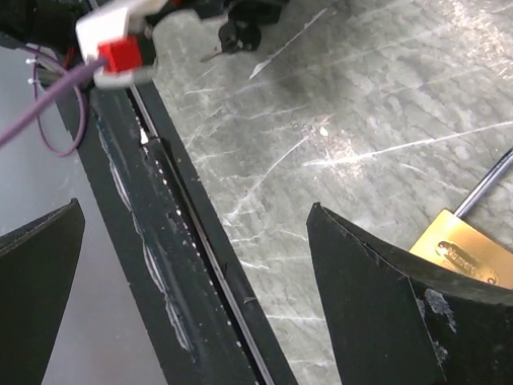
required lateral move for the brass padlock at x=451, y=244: right
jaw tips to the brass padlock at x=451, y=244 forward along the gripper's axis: 1.8 inches
